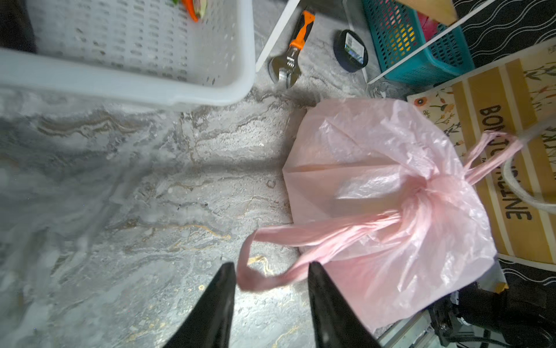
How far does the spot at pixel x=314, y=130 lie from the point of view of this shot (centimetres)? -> About 23.3 centimeters.
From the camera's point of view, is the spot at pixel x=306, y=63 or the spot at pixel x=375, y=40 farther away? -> The spot at pixel x=375, y=40 is further away.
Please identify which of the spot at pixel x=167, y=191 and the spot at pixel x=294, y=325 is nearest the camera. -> The closer one is the spot at pixel x=167, y=191.
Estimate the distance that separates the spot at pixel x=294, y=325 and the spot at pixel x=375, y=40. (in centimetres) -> Roughly 57.9 centimeters.
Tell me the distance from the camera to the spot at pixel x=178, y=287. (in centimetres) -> About 19.6 centimeters.
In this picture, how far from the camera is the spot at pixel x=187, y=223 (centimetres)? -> I'd say 21.2 centimeters.
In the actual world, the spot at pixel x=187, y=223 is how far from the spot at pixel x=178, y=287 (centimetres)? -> Roughly 5.9 centimeters in a straight line.
